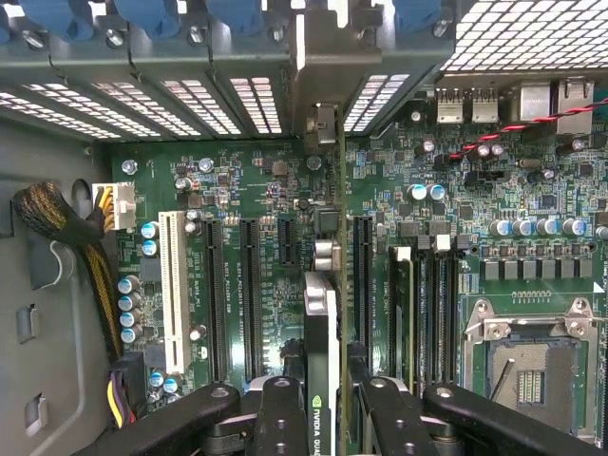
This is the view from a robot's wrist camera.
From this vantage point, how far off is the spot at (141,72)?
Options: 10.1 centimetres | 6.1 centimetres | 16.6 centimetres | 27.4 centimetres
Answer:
10.1 centimetres
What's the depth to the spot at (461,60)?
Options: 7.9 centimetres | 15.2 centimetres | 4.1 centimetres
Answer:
15.2 centimetres
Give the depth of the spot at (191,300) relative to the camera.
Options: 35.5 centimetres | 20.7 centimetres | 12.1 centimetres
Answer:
20.7 centimetres
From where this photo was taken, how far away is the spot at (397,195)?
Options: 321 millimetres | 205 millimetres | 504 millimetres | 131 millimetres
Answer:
205 millimetres
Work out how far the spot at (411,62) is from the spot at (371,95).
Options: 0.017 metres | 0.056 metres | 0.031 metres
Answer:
0.031 metres
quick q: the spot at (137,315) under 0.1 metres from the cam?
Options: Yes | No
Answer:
No
